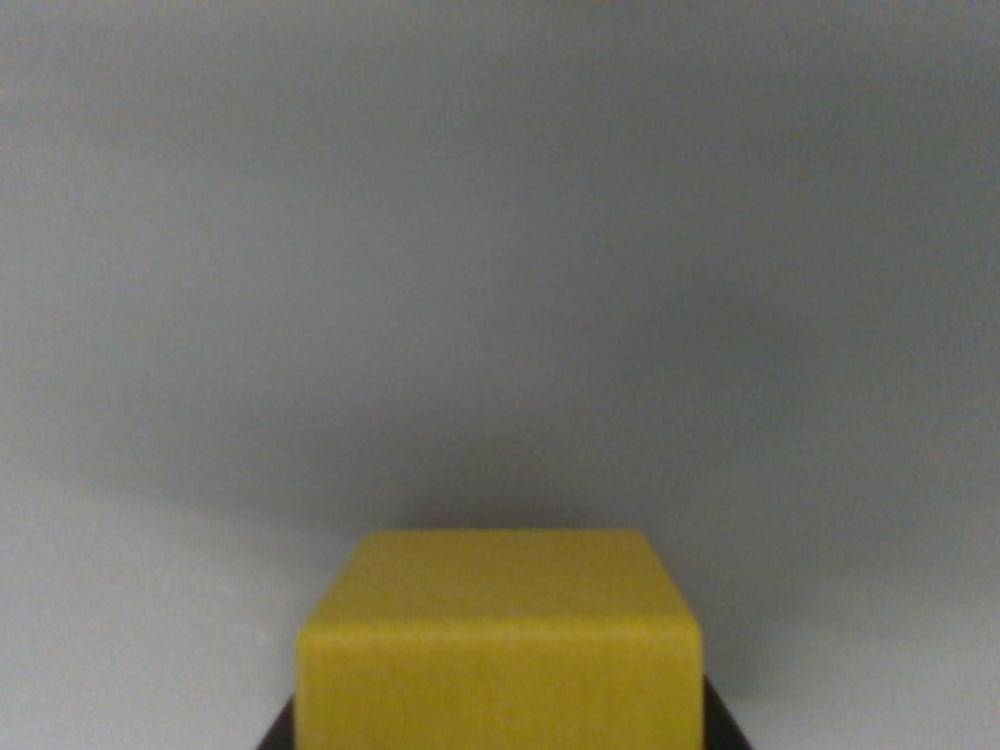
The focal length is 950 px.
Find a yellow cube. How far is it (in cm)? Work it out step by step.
Position in the image: (449, 639)
Edge pixels: (299, 639), (699, 639)
Size in pixels = 699 − 299 = 400 px
Physical size ≈ 4.3 cm
Distance = focal length × physical size / size in pixels = 950 × 4.3 / 400 = 10.2 cm
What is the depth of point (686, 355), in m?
0.148
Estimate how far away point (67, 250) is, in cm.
14.6
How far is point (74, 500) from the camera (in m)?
0.149
